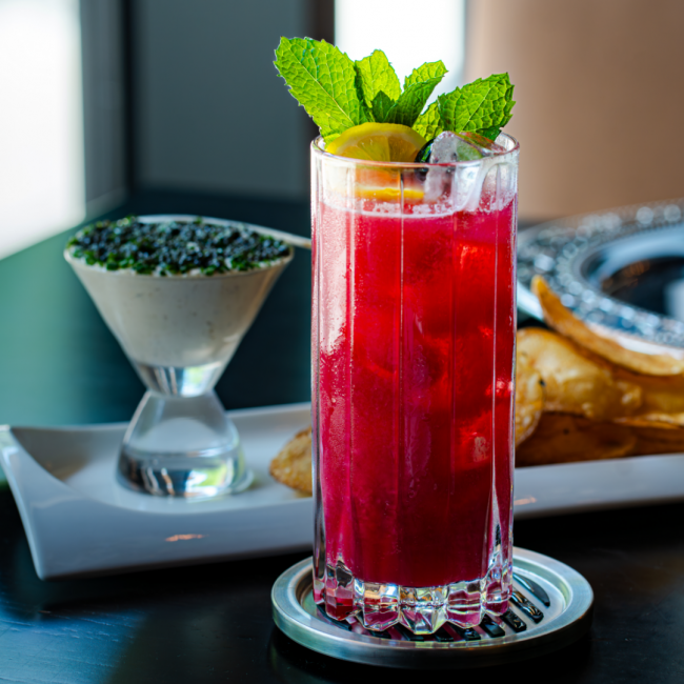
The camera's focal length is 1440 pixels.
How far apart, point to point, are the surface at <484, 405> and the martini glass @ <180, 367> in mm?
213 mm
distance from camera to the ice cube @ <461, 147> in mm?
435 mm
Assess if the metal coaster @ <451, 646> is at a larger distance from the camera than the martini glass @ <180, 367>.
no
In terms of distance to the camera, which is greater: the green garnish @ <384, 93> or the surface at <254, 370>?
the surface at <254, 370>
closer to camera: the tall ridged glass @ <413, 386> or the surface at <163, 307>?
the tall ridged glass @ <413, 386>
Less than 600 mm from the camera: is that where the surface at <484, 405> is?
yes
distance camera the surface at <616, 431>
Answer in mm.
614 mm
How far does the green garnish @ <384, 93> sit from the tall ridged glass @ <413, 386> in mm?
93 mm
